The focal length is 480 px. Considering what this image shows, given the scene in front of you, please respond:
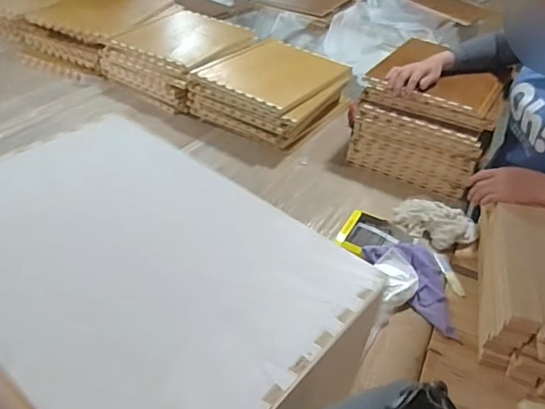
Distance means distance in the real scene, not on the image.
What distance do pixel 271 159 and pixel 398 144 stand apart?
0.958 ft

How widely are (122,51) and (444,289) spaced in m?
0.981

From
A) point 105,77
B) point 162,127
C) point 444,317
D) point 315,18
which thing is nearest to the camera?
point 444,317

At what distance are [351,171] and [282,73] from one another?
1.179 ft

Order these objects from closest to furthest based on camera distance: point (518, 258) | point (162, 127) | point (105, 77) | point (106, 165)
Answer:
point (106, 165) → point (518, 258) → point (162, 127) → point (105, 77)

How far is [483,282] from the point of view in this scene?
2.768ft

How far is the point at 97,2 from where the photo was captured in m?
1.484

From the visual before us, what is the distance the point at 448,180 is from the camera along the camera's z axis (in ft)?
3.449

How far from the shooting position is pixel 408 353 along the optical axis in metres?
0.758

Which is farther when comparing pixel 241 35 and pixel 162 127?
pixel 241 35

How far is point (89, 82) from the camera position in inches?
52.94

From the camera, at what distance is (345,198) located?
103.8cm

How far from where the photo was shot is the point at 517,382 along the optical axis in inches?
28.31

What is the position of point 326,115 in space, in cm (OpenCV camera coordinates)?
(15.0, -24.6, 133.4)

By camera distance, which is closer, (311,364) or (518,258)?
(311,364)

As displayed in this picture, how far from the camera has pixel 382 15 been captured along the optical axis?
1892mm

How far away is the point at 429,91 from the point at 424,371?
61.8cm

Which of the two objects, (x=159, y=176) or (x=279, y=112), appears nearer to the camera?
(x=159, y=176)

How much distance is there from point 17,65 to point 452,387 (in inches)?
53.22

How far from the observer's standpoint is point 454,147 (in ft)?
3.315

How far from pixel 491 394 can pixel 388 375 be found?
152mm

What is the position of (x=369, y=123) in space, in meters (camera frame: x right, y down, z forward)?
(0.217, -0.181, 1.079)

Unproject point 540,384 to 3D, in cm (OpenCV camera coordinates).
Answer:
(39.7, 26.6, 70.4)
